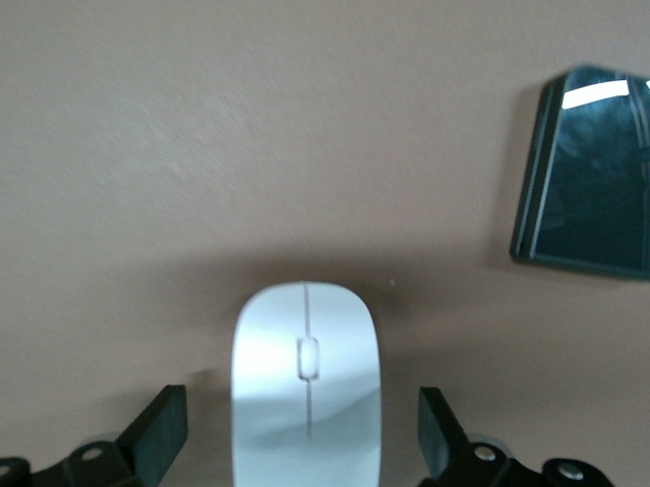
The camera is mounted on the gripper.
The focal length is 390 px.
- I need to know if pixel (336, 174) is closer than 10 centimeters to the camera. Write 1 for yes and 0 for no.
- 0
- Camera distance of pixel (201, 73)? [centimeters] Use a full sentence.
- From the viewpoint of this photo, pixel (201, 73) is 16.0 centimeters away.
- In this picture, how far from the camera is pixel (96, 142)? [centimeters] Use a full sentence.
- From the viewpoint of this photo, pixel (96, 142) is 15.7 centimeters away.
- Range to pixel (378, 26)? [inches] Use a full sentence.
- Measured from the camera, pixel (378, 26) is 6.6 inches away.
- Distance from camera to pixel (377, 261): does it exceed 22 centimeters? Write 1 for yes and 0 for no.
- 0
